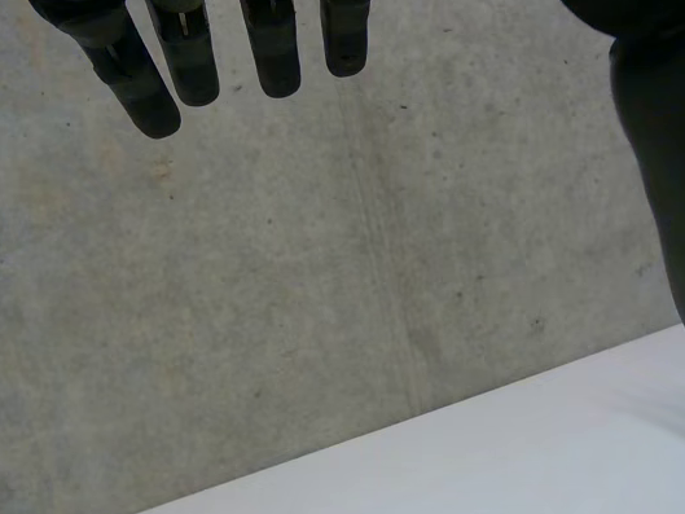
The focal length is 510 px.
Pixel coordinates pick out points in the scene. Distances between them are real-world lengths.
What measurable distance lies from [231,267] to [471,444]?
37.2 centimetres

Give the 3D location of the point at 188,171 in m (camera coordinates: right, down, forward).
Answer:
(-0.191, -0.106, 0.641)

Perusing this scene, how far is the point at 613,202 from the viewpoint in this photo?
77.4 centimetres

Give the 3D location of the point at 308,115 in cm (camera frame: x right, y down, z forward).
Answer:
(-4.4, -18.4, 66.8)

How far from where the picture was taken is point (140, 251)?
2.080 ft

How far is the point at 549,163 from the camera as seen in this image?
74.7cm

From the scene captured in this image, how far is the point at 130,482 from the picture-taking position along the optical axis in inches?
25.43

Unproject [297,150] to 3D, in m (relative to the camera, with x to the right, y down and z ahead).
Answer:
(-0.059, -0.138, 0.668)

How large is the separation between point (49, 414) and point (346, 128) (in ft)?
1.69

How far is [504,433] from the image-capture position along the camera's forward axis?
0.61m

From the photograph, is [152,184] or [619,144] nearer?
[152,184]

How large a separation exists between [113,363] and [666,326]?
0.83m

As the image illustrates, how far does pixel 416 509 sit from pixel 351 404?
207 mm

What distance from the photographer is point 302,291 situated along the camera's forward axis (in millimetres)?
680

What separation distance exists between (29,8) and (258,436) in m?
0.58

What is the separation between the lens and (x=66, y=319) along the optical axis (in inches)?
24.43

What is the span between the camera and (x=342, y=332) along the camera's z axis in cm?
69.4

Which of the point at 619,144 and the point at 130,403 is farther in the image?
the point at 619,144

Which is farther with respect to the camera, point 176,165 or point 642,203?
point 642,203

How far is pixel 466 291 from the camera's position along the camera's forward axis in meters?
0.73

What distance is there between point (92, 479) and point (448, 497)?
1.441 ft
